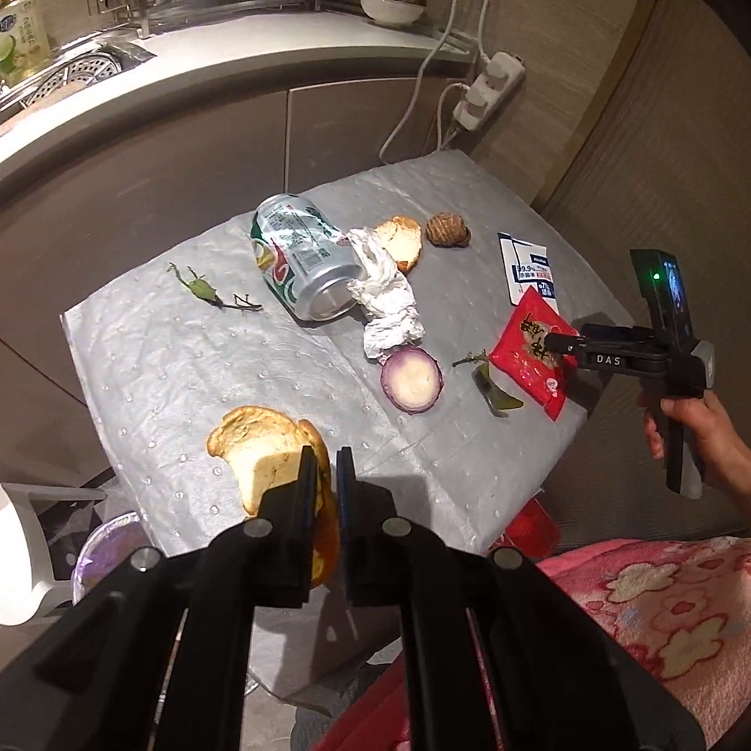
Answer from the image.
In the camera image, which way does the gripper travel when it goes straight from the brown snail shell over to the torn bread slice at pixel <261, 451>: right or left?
Left.

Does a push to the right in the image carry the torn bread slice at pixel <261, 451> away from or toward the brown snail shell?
Toward.

